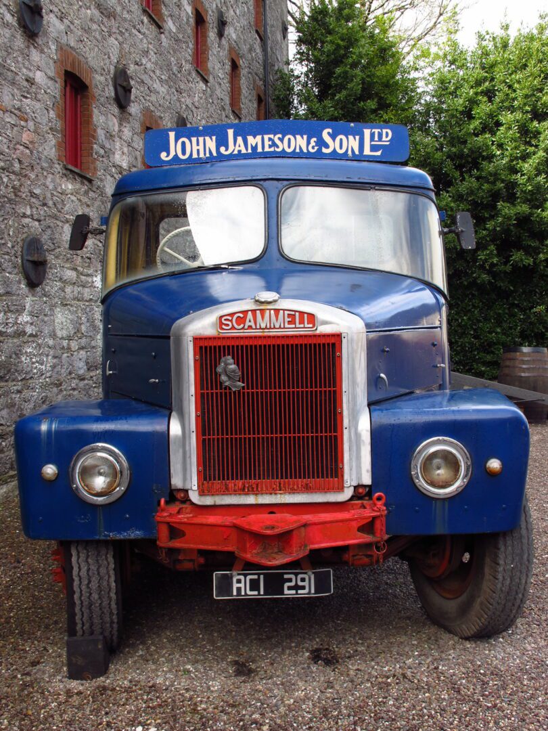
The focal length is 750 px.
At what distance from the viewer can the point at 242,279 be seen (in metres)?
3.83

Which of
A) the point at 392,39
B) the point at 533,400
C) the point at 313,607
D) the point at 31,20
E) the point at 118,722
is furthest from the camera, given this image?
the point at 392,39

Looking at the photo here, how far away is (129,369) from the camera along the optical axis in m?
3.99

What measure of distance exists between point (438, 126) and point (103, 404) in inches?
556

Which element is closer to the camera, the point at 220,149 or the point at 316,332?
the point at 316,332

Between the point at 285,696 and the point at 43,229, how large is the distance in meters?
6.38

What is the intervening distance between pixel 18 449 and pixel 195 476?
2.50 feet

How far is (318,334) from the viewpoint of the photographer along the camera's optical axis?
3234 mm

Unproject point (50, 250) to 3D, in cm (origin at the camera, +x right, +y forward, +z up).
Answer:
(-247, 830, 127)

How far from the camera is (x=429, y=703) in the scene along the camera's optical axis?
9.80ft

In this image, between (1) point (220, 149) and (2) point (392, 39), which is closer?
(1) point (220, 149)

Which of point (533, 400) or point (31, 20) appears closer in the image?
point (31, 20)

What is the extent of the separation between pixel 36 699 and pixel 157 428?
120cm

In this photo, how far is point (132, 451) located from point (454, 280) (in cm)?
1328

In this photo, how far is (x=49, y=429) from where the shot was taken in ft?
10.5

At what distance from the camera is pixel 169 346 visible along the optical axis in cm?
352

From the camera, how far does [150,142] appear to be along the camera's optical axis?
4.57 m

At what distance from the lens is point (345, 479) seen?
10.6ft

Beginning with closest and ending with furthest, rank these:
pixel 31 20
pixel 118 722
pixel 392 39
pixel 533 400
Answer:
pixel 118 722, pixel 31 20, pixel 533 400, pixel 392 39

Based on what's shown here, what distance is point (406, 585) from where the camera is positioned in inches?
173

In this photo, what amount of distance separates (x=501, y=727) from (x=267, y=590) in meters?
1.04

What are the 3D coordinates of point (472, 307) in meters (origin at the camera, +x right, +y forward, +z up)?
(4.10, 15.49, 1.19)

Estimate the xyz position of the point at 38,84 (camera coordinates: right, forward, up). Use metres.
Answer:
(-2.54, 8.10, 3.03)
